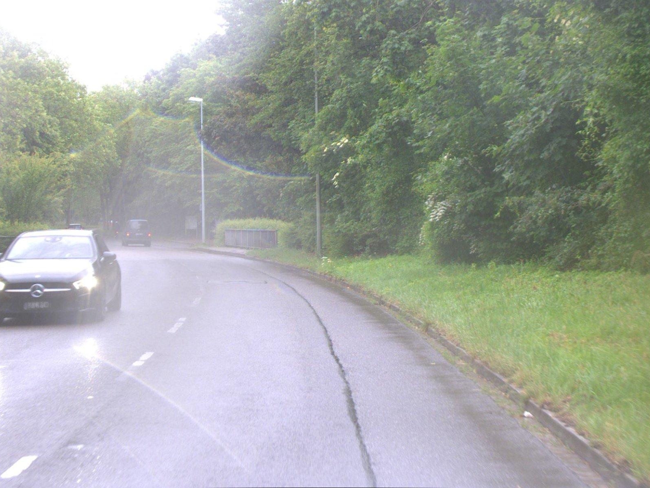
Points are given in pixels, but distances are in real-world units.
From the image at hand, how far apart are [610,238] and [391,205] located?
15306mm

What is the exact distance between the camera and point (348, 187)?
46.1 metres

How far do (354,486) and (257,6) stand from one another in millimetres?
47300

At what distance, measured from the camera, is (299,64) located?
182 feet

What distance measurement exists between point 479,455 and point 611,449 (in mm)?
928

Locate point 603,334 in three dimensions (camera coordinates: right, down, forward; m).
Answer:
(2.81, 0.90, 14.06)

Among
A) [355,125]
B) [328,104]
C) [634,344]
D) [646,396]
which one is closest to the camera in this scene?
[646,396]

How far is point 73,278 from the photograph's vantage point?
2148 centimetres

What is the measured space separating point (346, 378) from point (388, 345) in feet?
11.0

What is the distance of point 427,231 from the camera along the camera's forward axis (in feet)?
130

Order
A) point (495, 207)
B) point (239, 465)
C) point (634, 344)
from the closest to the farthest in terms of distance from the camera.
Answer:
point (239, 465) → point (634, 344) → point (495, 207)

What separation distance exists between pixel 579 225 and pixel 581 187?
224 cm

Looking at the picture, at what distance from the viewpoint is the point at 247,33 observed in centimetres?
5559

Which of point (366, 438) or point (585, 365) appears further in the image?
point (585, 365)

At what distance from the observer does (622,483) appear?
26.0 feet

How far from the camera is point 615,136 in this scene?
25.6m

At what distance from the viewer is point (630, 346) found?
12.5 metres

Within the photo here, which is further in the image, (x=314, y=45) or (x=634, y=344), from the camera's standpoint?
(x=314, y=45)

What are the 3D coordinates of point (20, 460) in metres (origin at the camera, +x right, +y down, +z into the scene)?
(-1.85, 1.30, 8.43)

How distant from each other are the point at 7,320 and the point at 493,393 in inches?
434

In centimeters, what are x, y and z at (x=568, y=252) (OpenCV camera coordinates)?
(459, 15, 2628)

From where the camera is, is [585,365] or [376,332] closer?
[585,365]

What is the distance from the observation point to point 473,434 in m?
9.95
